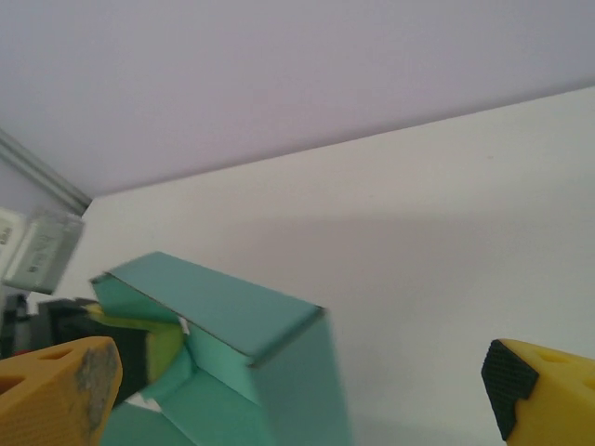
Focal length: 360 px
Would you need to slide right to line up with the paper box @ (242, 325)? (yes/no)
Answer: No.
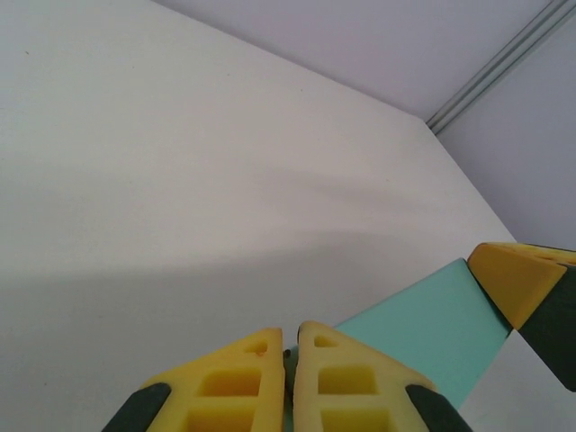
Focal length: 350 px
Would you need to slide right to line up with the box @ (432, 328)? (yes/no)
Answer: Yes.
